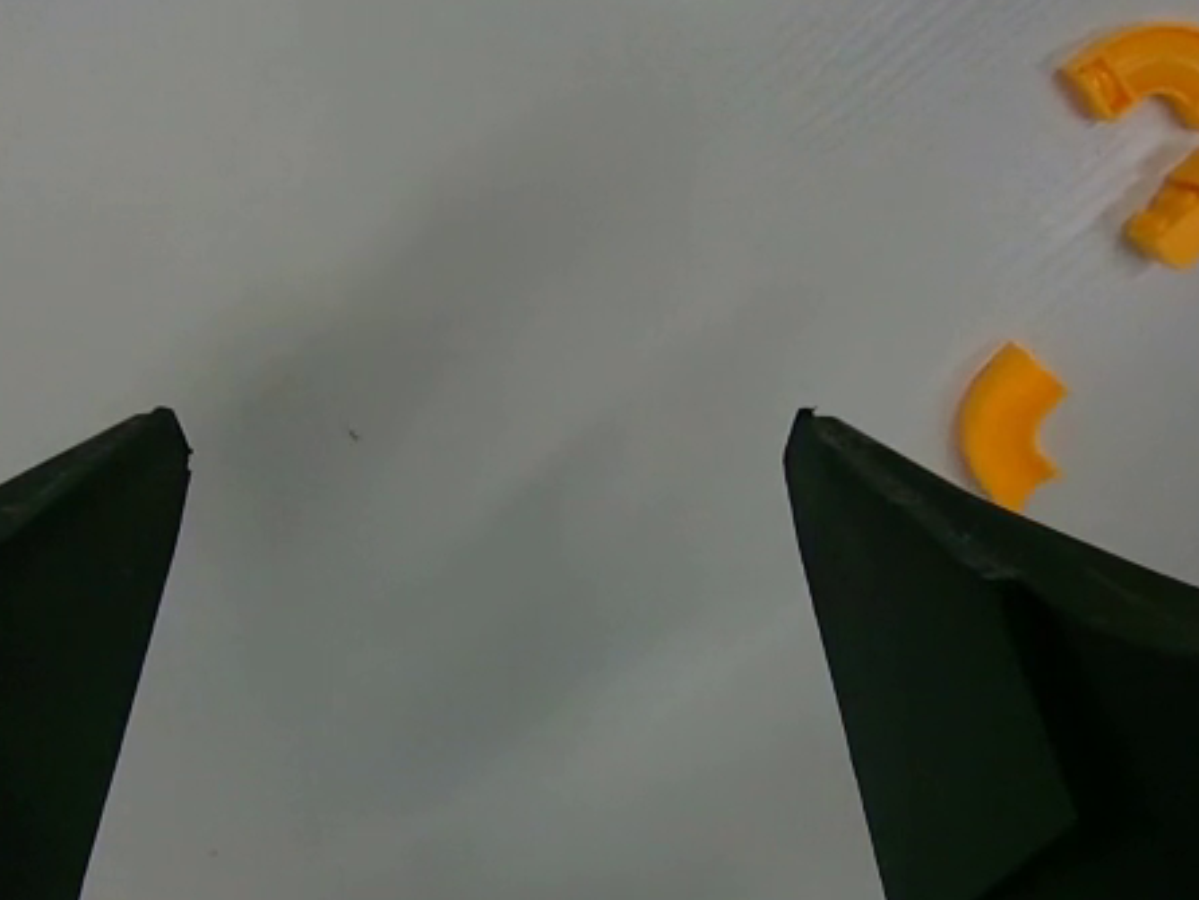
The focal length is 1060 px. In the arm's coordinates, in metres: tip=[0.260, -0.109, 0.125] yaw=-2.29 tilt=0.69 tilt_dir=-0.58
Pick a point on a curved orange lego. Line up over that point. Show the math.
Curved orange lego: pixel (1192, 65)
Going straight down, the gripper lands at: (557, 290)
Gap right in the image ≈ 0.146 m
Gap up in the image ≈ 0.053 m
Image right, in the arm's axes = (cos(yaw), sin(yaw)) = (cos(-2.29), sin(-2.29)) = (-0.659, -0.752)
Image up, in the arm's axes = (-sin(yaw), cos(yaw)) = (0.752, -0.659)
Move = gap right · image right + gap up · image up = 0.146 · (-0.659, -0.752) + 0.053 · (0.752, -0.659) = (-0.056, -0.145) m
Target = tip + move = (0.260, -0.109) + (-0.056, -0.145) = (0.204, -0.254) m
Distance to move = √((-0.056)² + (-0.145)²) = 0.155 m
Lined up before the move (within 0.02 m)? 0.155 ≥ 0.02, so no
